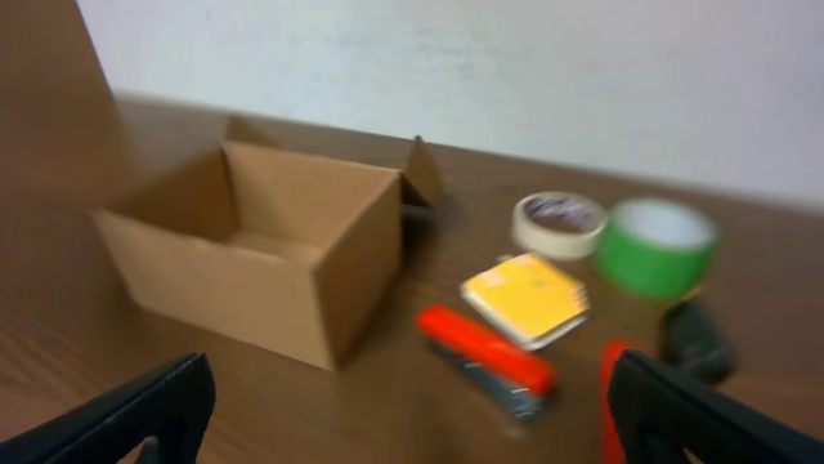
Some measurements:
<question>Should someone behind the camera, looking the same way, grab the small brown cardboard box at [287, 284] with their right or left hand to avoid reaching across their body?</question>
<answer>Left.</answer>
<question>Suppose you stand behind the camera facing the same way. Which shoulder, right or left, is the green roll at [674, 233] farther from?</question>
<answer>Left.</answer>
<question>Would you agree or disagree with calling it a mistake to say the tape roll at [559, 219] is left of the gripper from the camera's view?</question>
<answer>Agree.</answer>
